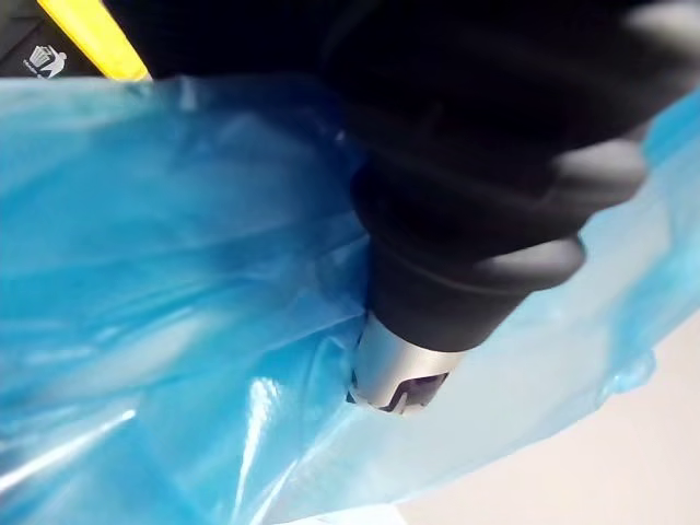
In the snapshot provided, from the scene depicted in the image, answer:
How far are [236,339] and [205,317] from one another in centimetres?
1.4

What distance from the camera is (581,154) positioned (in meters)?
0.06

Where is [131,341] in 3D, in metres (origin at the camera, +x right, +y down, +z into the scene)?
(-0.070, 0.022, 0.103)

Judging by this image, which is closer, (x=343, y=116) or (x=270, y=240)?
(x=343, y=116)

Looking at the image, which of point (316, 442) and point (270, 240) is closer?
point (270, 240)

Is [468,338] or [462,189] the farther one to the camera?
[468,338]

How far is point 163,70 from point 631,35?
105 mm

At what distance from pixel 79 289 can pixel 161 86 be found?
6.2 centimetres

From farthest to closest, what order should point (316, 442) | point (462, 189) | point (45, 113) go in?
point (316, 442)
point (45, 113)
point (462, 189)

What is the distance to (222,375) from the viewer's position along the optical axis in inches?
4.73

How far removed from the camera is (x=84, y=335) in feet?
0.32

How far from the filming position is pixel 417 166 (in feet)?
0.20

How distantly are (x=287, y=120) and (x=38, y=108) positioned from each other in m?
0.07

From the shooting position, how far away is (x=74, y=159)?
0.300ft

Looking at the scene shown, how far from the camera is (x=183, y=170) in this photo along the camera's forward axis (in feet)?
0.32

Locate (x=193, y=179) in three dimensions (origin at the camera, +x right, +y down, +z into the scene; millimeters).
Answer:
(-49, -27, 97)

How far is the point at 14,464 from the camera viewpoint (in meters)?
0.09

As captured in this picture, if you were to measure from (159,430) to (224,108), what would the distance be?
0.353ft

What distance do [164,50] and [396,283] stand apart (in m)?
0.09

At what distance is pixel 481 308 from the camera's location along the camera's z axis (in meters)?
0.10

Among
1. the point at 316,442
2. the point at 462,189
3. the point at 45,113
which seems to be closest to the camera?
the point at 462,189

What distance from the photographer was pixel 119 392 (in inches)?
4.16

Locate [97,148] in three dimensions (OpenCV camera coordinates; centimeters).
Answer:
(-7.3, -3.4, 9.2)
